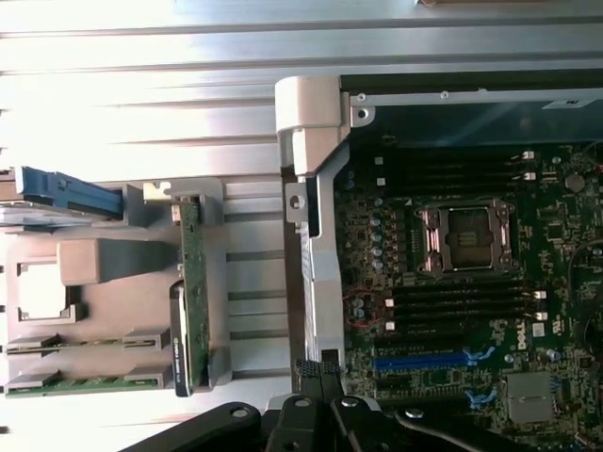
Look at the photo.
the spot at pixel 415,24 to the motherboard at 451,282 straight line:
0.275 m
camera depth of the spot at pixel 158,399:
0.369 m
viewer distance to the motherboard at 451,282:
0.364 m
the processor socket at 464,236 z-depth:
0.365 m
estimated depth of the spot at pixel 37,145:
0.378 m
